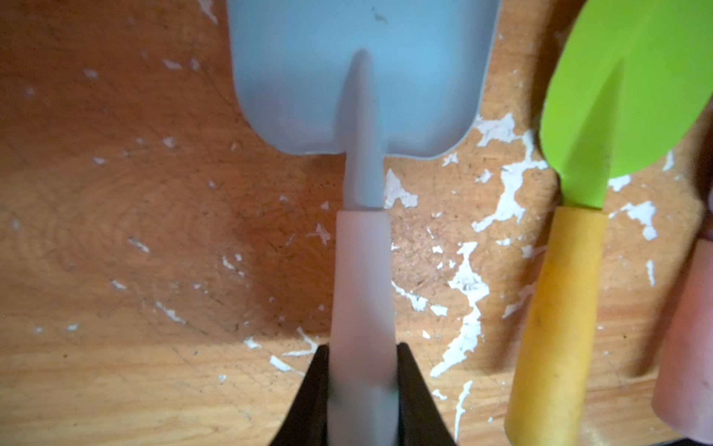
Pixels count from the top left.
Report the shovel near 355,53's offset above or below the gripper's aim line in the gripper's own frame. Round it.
up 0.09 m
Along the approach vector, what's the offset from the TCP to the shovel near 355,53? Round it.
0.03 m
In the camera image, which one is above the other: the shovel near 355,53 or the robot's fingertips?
the shovel near 355,53
